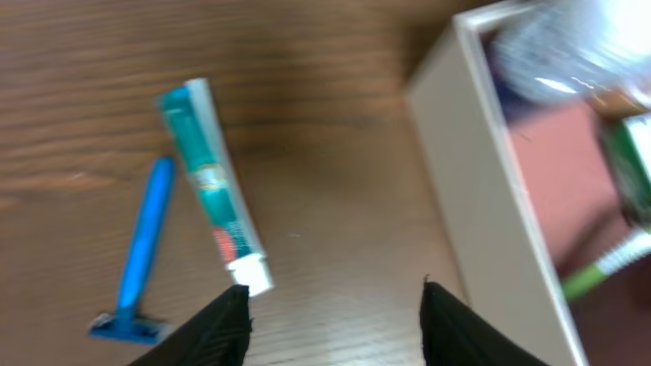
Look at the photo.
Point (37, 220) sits 212 millimeters from the camera.
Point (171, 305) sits 210 millimeters from the camera.
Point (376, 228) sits 225 millimeters from the camera.
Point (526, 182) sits 234 millimeters from the camera.
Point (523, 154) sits 236 millimeters from the camera.
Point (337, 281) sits 218 millimeters from the camera.
